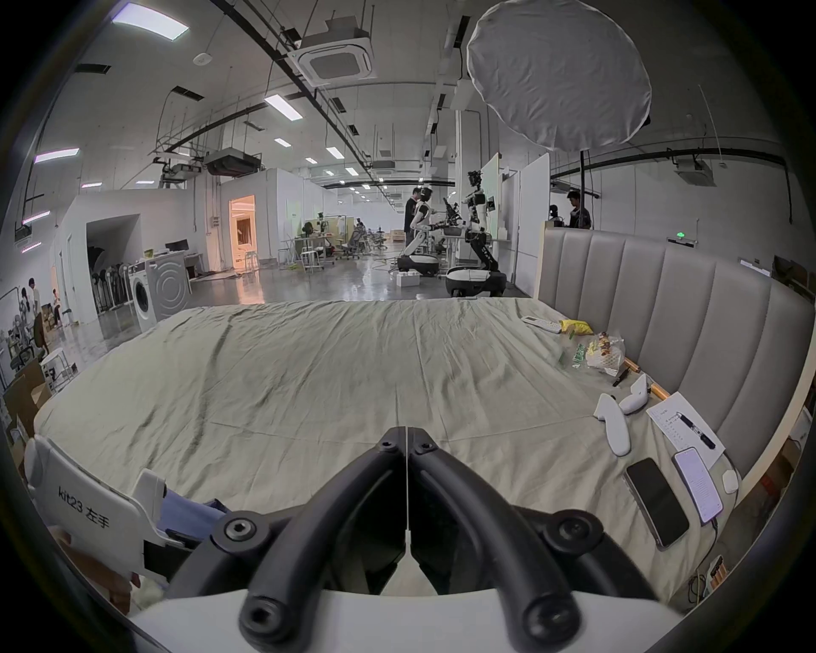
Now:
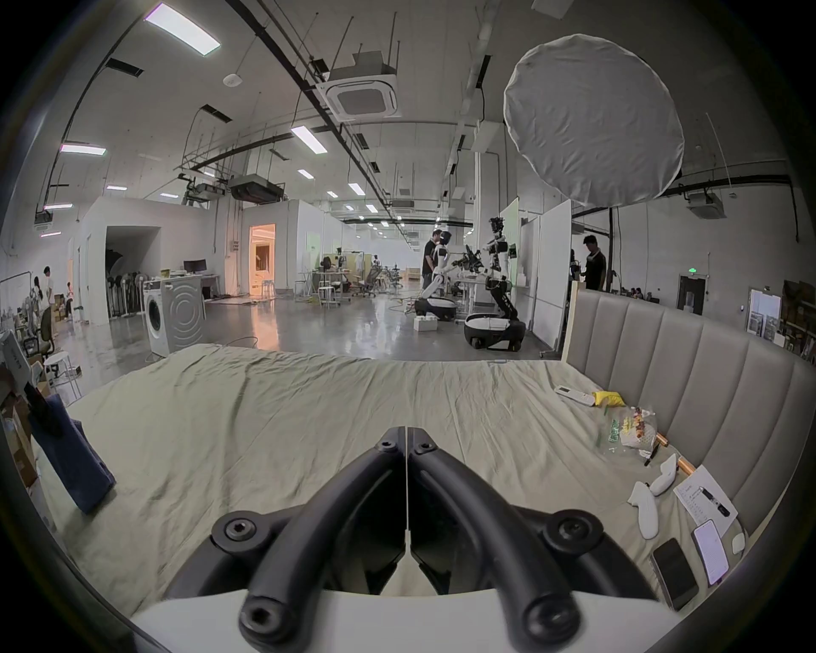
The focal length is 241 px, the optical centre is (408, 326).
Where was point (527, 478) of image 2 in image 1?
[484, 386]
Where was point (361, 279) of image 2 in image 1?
[344, 242]
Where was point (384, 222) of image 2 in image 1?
[365, 185]
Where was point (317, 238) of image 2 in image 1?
[298, 205]
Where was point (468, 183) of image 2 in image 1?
[449, 142]
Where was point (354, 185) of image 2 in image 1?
[332, 149]
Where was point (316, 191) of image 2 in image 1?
[294, 159]
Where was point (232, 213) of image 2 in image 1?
[210, 189]
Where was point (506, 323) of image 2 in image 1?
[487, 274]
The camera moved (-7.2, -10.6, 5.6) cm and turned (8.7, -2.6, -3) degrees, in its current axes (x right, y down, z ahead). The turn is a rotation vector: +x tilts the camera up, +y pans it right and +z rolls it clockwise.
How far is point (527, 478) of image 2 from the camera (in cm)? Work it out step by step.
Match in image 1: (484, 386)
Lens distortion: too large to triangulate
Depth ≈ 38.3 cm
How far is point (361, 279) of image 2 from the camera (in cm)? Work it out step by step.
Match in image 1: (344, 242)
Lens distortion: small
With the camera's turn undone = (344, 242) rotated by (-8.7, 2.6, 3) degrees = (361, 279)
Disparity in x = 361 - 361 = 0 px, too small to triangulate
Depth ≈ 682.0 cm
